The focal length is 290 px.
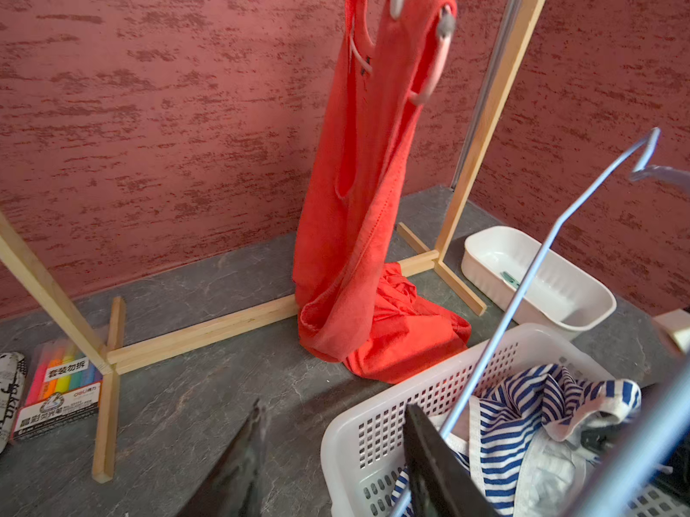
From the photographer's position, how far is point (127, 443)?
359mm

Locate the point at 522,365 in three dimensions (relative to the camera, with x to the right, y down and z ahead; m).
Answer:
(0.254, 0.144, 0.423)

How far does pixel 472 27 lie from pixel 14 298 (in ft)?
3.42

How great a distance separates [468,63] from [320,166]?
0.55 meters

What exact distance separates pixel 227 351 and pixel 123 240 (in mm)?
288

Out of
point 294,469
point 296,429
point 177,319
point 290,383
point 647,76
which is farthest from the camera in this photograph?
point 647,76

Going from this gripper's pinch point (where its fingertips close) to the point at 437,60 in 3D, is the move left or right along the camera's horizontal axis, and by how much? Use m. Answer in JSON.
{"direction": "right", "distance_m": 0.041}

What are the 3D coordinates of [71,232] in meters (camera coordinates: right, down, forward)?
(-0.460, -0.041, 0.475)

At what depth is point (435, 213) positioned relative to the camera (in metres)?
0.80

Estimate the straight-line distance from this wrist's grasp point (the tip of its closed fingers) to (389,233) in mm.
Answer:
127

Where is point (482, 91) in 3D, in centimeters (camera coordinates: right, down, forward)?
(36.7, -41.9, 78.4)

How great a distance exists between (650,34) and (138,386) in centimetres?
101.0

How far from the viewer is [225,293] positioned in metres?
0.54

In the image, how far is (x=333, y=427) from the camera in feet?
0.96

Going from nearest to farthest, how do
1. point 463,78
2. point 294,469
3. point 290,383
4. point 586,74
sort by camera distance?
1. point 294,469
2. point 290,383
3. point 586,74
4. point 463,78

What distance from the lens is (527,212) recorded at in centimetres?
80.5

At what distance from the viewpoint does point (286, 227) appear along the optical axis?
69.9 centimetres

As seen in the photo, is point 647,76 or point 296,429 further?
point 647,76

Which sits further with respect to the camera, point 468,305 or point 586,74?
point 586,74

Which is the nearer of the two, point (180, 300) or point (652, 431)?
point (652, 431)

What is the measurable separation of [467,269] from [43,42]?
72.5 centimetres

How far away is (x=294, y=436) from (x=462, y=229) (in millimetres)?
599

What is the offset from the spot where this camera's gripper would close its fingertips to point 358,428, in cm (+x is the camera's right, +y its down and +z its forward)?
(1.6, 11.9, 21.3)

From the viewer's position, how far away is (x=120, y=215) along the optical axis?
0.50m

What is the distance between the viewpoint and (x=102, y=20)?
0.36 metres

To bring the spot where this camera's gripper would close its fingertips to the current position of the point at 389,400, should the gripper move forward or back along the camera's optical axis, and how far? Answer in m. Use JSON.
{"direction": "forward", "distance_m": 0.222}

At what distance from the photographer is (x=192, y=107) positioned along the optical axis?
46.1cm
